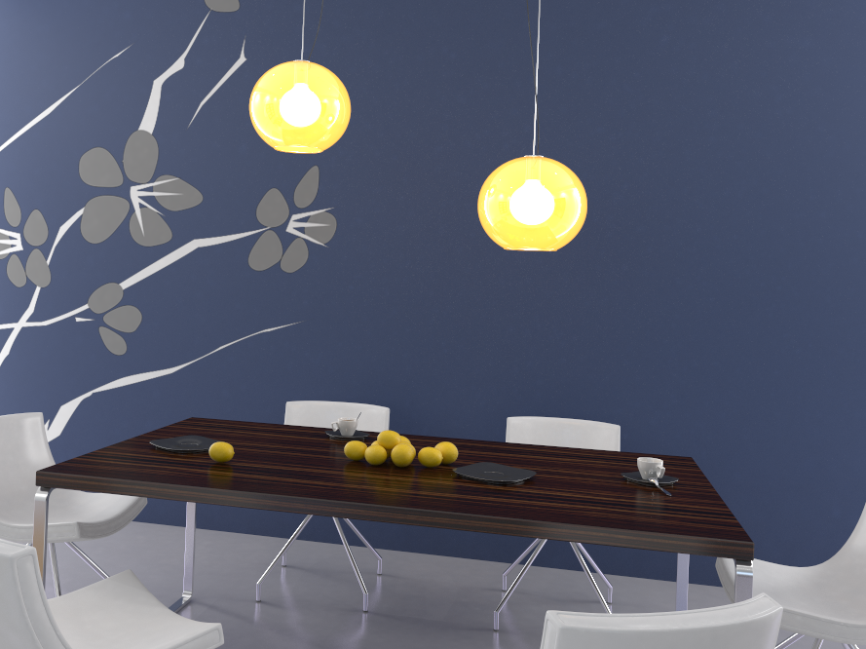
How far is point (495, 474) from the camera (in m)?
2.804
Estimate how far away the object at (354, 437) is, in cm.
340.3
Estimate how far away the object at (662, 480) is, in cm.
282.5
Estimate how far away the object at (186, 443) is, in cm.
309.2
